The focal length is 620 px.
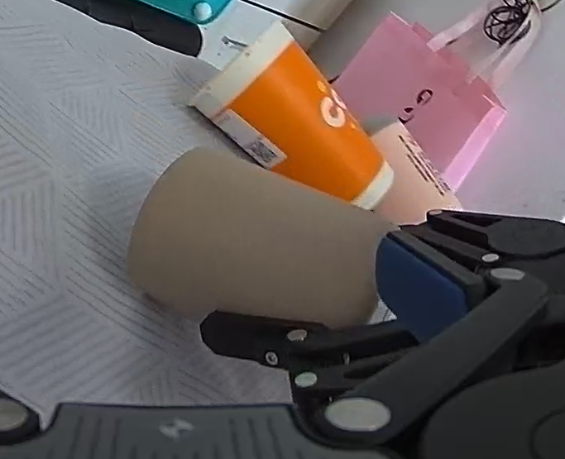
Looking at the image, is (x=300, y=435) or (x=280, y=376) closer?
(x=300, y=435)

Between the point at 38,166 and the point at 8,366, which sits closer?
the point at 8,366

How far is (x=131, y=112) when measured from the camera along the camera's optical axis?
0.362 meters

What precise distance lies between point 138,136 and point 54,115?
57 mm

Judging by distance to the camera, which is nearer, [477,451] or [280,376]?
[477,451]

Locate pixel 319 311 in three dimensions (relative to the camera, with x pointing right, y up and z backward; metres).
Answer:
(0.014, -0.031, -0.232)

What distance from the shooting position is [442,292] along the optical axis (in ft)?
0.390

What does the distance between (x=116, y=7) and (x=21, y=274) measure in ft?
2.022

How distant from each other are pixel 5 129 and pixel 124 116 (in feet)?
0.293

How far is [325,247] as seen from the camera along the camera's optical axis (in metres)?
0.237

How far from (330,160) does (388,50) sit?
2.367 feet

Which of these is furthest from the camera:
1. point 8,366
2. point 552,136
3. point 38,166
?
point 552,136

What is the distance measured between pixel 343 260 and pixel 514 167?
799 millimetres

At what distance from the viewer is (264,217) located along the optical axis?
0.241 meters

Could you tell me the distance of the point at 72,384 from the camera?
230 millimetres

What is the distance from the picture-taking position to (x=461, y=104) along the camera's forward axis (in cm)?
94.2

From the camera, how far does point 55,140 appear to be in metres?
0.300

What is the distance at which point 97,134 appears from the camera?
326 millimetres

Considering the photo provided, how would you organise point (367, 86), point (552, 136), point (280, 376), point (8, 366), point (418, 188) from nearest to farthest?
point (8, 366), point (280, 376), point (418, 188), point (552, 136), point (367, 86)

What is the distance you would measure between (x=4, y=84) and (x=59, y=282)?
0.114 m

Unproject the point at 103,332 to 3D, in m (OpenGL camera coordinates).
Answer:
(-0.074, -0.046, -0.256)

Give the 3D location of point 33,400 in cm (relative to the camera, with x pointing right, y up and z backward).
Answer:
(-8.9, -6.8, -21.4)

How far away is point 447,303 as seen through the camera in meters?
0.117
